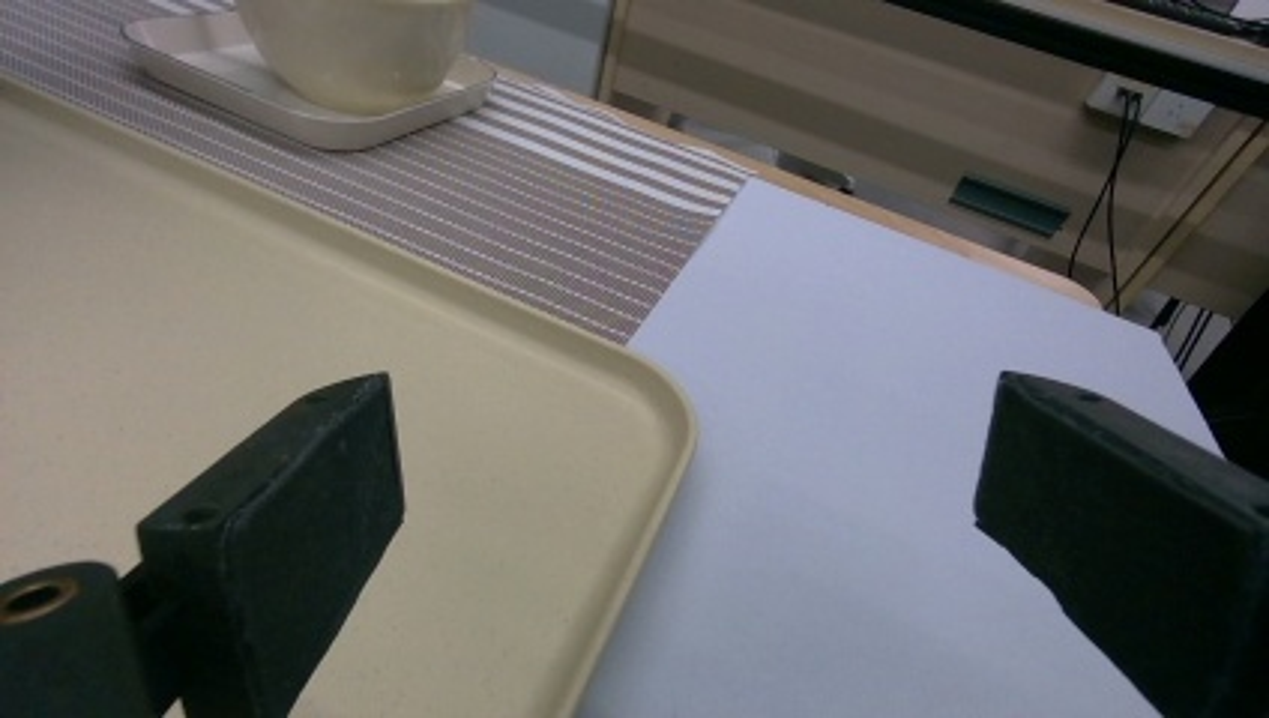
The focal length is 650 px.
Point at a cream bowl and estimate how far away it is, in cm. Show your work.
Pixel: (363, 52)
Edges: (261, 56), (456, 56)
Span in the image = 456 - 261 = 195 px
True span ≈ 9.4 cm
Depth = focal length · true span / span in the image = 650 · 9.4 / 195 = 31.3 cm
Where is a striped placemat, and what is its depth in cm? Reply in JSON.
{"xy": [552, 201], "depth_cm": 32.2}
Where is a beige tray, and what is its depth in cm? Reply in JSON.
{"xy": [196, 300], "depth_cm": 20.7}
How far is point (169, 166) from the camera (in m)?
0.251
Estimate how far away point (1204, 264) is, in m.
1.217
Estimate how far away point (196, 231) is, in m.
0.234
